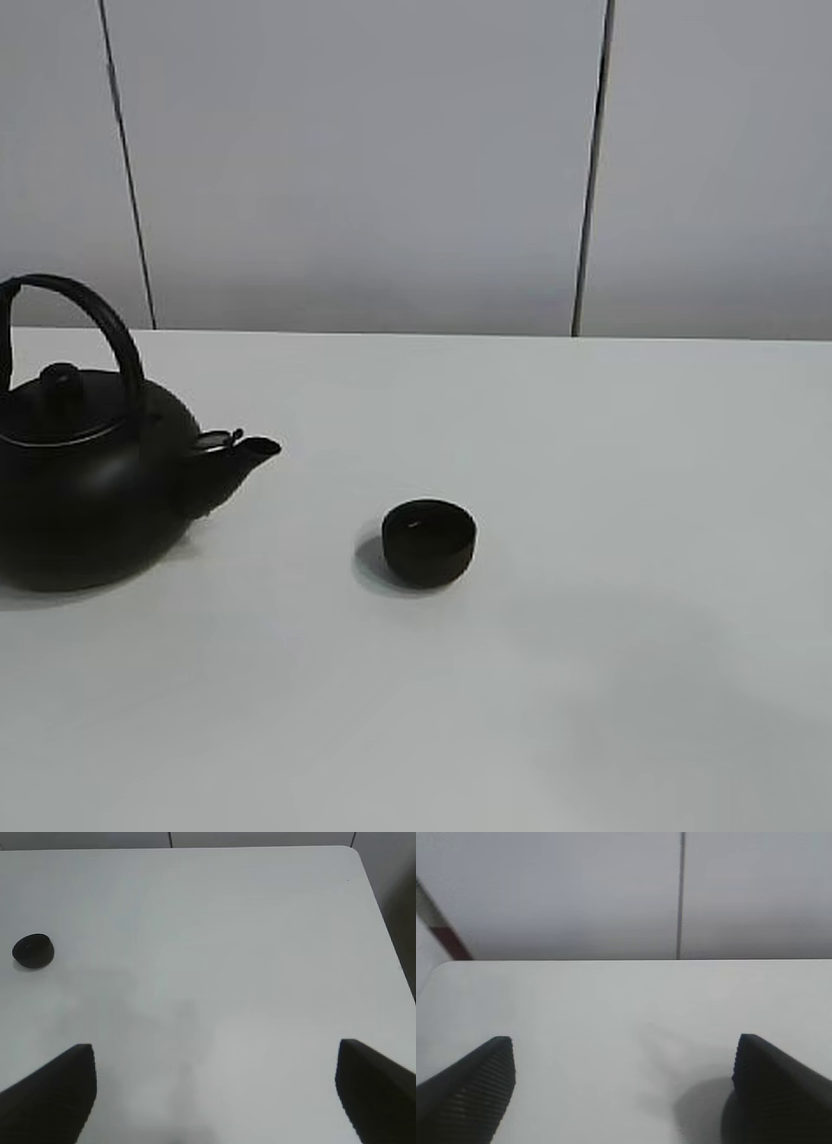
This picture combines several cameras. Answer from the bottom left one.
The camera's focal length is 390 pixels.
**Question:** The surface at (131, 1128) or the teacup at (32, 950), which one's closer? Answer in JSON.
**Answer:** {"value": "surface at (131, 1128)"}

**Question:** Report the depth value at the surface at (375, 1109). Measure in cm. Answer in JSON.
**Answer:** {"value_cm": 9.6}

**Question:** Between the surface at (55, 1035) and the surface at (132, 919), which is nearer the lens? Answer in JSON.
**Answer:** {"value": "surface at (55, 1035)"}

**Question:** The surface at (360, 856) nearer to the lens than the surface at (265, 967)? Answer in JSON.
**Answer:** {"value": false}

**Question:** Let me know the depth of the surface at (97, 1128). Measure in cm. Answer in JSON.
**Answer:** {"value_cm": 36.7}

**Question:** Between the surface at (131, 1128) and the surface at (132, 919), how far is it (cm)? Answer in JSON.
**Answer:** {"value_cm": 28.6}

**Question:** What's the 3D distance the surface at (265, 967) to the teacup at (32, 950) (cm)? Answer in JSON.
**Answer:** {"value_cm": 28.5}

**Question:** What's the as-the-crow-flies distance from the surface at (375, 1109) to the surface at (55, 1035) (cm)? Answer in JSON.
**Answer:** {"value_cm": 39.1}

